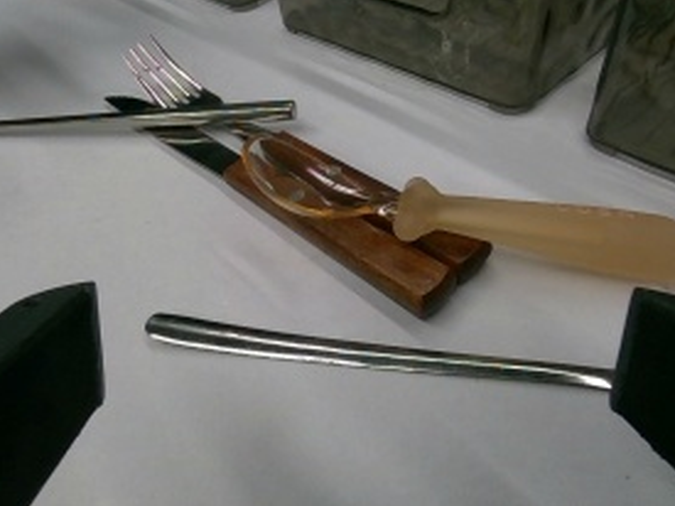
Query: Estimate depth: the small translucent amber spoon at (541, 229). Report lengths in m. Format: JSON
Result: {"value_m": 0.150}
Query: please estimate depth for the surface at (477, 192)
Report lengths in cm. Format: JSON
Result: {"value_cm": 18.6}
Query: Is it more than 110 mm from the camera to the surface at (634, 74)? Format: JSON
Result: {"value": true}
